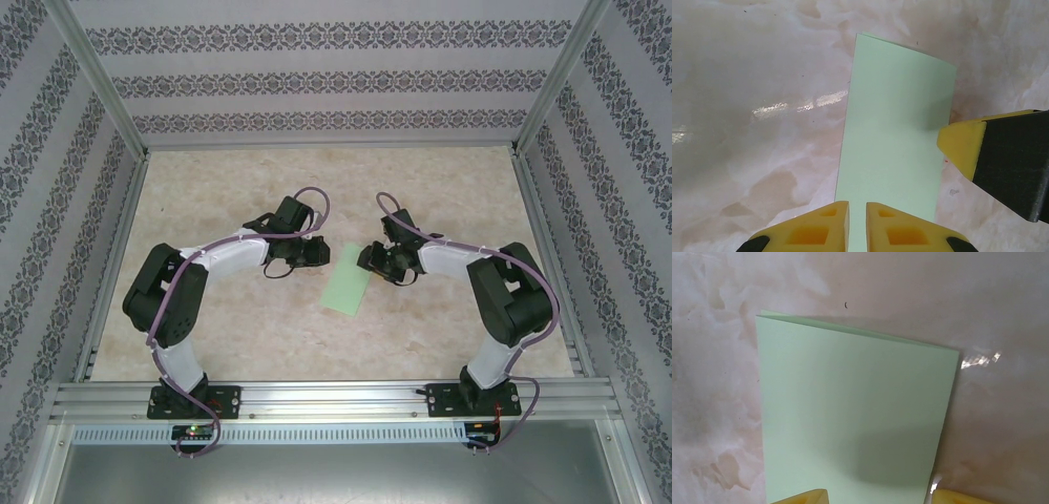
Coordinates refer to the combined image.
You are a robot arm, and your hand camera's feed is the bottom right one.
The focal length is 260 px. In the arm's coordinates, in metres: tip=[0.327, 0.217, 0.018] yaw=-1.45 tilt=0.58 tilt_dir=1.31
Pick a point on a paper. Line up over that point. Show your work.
Paper: at (853, 416)
Spot straight below the gripper: (894, 487)
Error right in the image ≈ -0.018 m
Error up in the image ≈ 0.027 m
Image right, in the arm's axes = (cos(yaw), sin(yaw)) = (cos(-1.45), sin(-1.45)) = (0.121, -0.993)
Image up, in the arm's axes = (-sin(yaw), cos(yaw)) = (0.993, 0.121)
Move = error right · image right + error up · image up = -0.018 · (0.121, -0.993) + 0.027 · (0.993, 0.121) = (0.025, 0.021) m
Goal = tip + move = (0.327, 0.217) + (0.025, 0.021) = (0.352, 0.238) m
Distance to move = √(0.025² + 0.021²) = 0.033 m
Lined up to begin with (within 0.02 m)? 0.033 ≥ 0.02, so no
